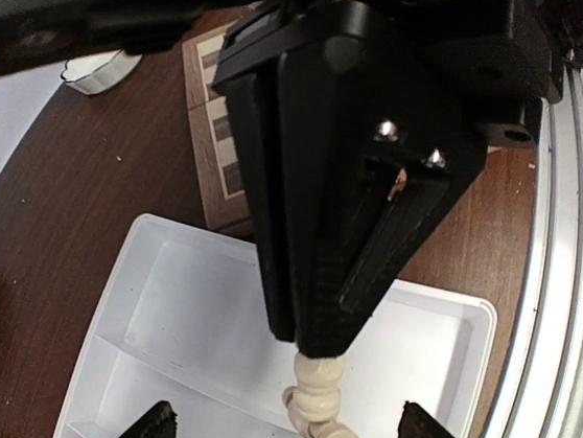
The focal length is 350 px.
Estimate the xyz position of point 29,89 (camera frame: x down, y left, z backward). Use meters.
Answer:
(-0.237, 0.456, -0.473)

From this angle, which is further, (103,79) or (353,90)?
(103,79)

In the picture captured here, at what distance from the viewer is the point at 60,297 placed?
0.301 meters

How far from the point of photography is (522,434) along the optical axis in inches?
6.68

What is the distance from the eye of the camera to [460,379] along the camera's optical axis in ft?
0.635

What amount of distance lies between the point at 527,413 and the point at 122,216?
1.266ft

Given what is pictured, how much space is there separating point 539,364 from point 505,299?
0.178 ft

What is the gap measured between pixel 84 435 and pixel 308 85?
282 millimetres

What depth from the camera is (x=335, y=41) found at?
62mm

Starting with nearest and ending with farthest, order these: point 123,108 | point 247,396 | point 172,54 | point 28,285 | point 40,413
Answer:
point 247,396, point 40,413, point 28,285, point 123,108, point 172,54

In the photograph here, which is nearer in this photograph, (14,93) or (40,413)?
(40,413)

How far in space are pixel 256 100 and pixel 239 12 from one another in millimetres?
456

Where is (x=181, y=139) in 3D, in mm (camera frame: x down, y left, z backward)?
(-85, 116, -353)

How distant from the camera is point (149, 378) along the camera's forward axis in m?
0.242

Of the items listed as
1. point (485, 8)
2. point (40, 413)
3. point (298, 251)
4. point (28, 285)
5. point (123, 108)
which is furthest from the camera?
point (123, 108)

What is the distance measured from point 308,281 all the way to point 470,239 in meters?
0.204

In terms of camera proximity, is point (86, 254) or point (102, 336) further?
point (86, 254)

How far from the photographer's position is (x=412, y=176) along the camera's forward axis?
0.329ft

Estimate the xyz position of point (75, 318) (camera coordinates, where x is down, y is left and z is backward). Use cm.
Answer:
(9.3, 20.9, -28.6)

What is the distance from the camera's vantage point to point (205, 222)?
29.9 centimetres

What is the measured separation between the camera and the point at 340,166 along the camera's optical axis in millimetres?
73

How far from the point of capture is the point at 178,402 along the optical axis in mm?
229

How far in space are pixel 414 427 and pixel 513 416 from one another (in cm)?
17.1
